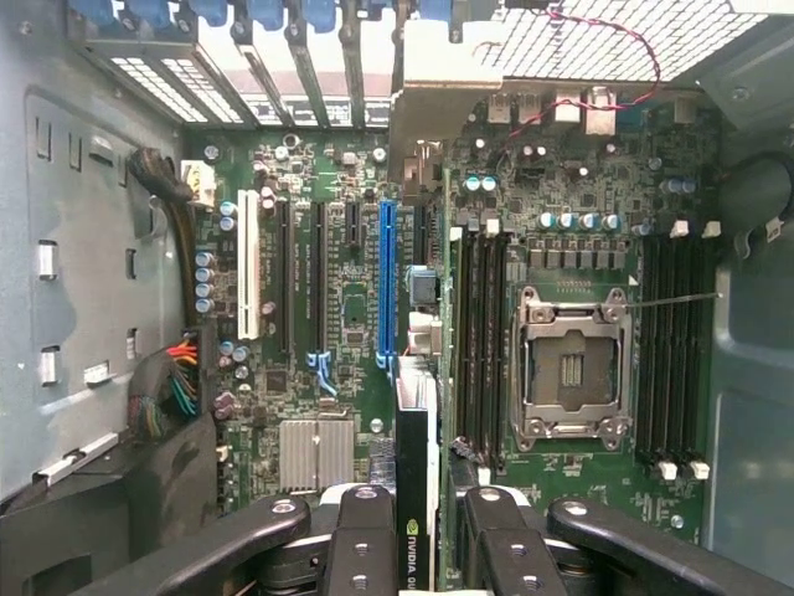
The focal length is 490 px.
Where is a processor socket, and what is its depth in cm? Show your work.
Position in the image: (572, 368)
Opposite edges: (572, 303), (572, 437)
Span in the image = 437 - 303 = 134 px
Actual span ≈ 8.4 cm
Distance = focal length · actual span / span in the image = 490 · 8.4 / 134 = 30.7 cm
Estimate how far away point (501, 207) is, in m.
0.298
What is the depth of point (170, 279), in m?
0.278
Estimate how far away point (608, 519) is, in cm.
9.6
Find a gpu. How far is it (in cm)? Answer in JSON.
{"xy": [417, 497], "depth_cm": 12.0}
